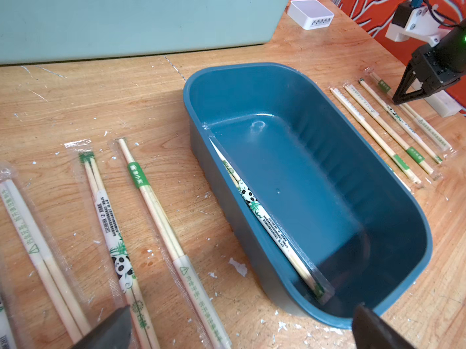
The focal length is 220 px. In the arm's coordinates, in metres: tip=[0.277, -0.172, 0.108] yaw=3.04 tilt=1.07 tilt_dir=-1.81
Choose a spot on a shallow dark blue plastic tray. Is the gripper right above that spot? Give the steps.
Shallow dark blue plastic tray: at (319, 178)
Going straight down, the gripper lands at: (210, 330)
Error right in the picture ≈ 0.124 m
Error up in the picture ≈ 0.153 m
Picture right, in the arm's axes = (cos(yaw), sin(yaw)) = (cos(3.04), sin(3.04)) = (-0.995, 0.101)
Picture up, in the arm's axes = (-sin(yaw), cos(yaw)) = (-0.101, -0.995)
Move = error right · picture right + error up · picture up = 0.124 · (-0.995, 0.101) + 0.153 · (-0.101, -0.995) = (-0.139, -0.140) m
Target = tip + move = (0.277, -0.172) + (-0.139, -0.140) = (0.138, -0.312) m
Distance to move = √((-0.139)² + (-0.140)²) = 0.197 m
Lined up (within 0.02 m)? 0.197 ≥ 0.02, so no
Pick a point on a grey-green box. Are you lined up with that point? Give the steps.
Grey-green box: at (34, 30)
Going straight down, the gripper lands at: (210, 330)
Error right in the picture ≈ -0.199 m
Error up in the picture ≈ 0.237 m
Picture right, in the arm's axes = (cos(yaw), sin(yaw)) = (cos(3.04), sin(3.04)) = (-0.995, 0.101)
Picture up, in the arm's axes = (-sin(yaw), cos(yaw)) = (-0.101, -0.995)
Move = error right · picture right + error up · picture up = -0.199 · (-0.995, 0.101) + 0.237 · (-0.101, -0.995) = (0.174, -0.256) m
Target = tip + move = (0.277, -0.172) + (0.174, -0.256) = (0.451, -0.428) m
Distance to move = √(0.174² + (-0.256)²) = 0.310 m
Lined up (within 0.02 m)? 0.310 ≥ 0.02, so no
